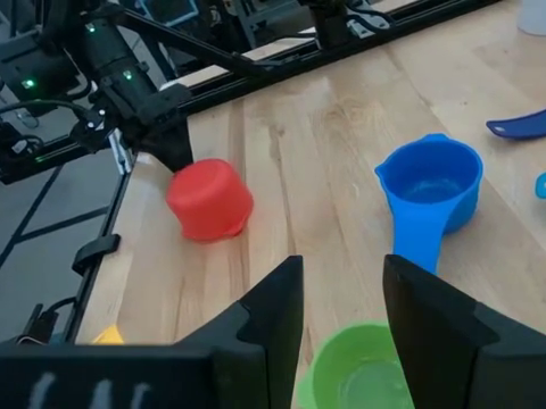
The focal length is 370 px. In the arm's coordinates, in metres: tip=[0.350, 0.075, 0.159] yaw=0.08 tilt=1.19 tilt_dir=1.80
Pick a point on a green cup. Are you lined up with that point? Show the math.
Green cup: at (356, 364)
Going straight down, the gripper lands: below the picture
Gap right in the picture ~ -0.031 m
Gap up in the picture ~ 0.034 m
Picture right, in the arm's axes = (cos(yaw), sin(yaw)) = (cos(0.08), sin(0.08)) = (0.997, 0.080)
Picture up, in the arm's axes = (-sin(yaw), cos(yaw)) = (-0.080, 0.997)
Move = gap right * picture right + gap up * picture up = -0.031 * (0.997, 0.080) + 0.034 * (-0.080, 0.997) = (-0.034, 0.031) m
Goal = tip + move = (0.350, 0.075) + (-0.034, 0.031) = (0.316, 0.106) m
Distance to move = sqrt((-0.034)**2 + 0.031**2) = 0.046 m
Lined up (within 0.02 m)? 0.046 >= 0.02, so no
